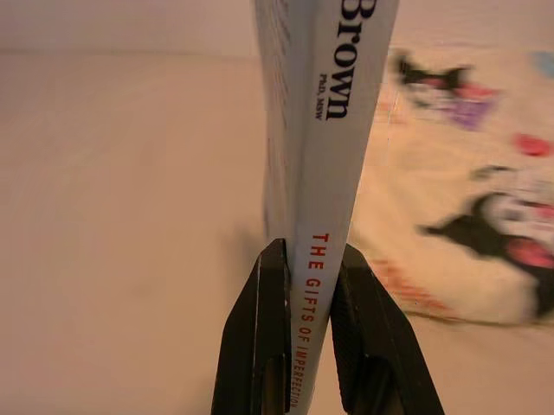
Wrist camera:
For this image, is the slim white book @ (x=325, y=130) less than 3 cm away from the camera?
a: Yes
b: No

b

What's the as-the-crow-flies distance from point (x=296, y=293) to the slim white book @ (x=325, y=130)?
a: 4.0 cm
b: 5.9 cm

a

Taking point (x=343, y=232) as the reference, how far behind it is point (x=467, y=162) in depth?
a: 22.5 cm
b: 47.8 cm
c: 101.2 cm

b

